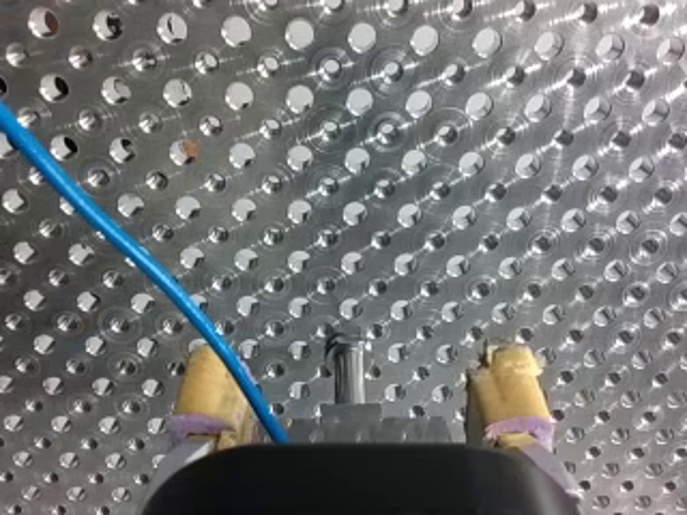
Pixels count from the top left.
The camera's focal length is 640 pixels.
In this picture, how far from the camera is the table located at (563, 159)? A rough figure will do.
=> About 0.23 meters
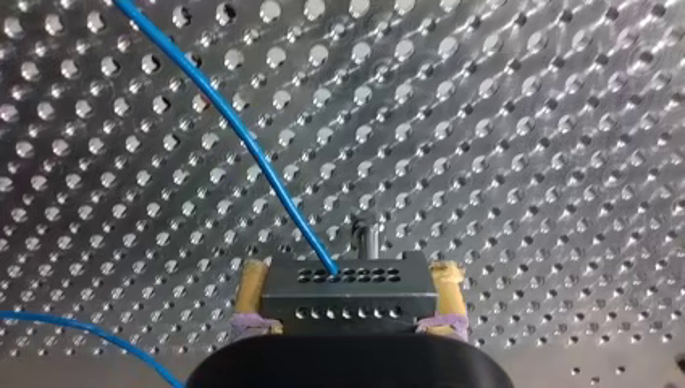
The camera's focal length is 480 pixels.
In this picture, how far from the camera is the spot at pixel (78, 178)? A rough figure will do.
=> About 0.27 meters
